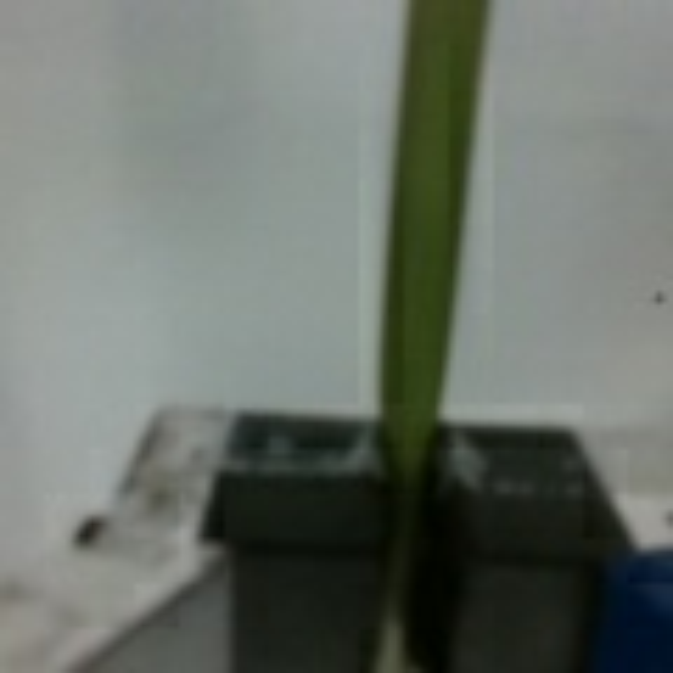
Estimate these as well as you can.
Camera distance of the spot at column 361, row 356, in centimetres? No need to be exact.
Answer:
31 cm
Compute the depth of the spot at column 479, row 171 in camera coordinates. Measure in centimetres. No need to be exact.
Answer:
28 cm
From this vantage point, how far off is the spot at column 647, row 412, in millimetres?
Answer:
339 mm
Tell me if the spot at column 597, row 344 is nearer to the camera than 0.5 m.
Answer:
yep
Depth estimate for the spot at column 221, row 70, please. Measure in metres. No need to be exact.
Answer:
0.26 m
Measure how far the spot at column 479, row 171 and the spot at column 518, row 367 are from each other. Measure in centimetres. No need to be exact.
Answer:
8 cm
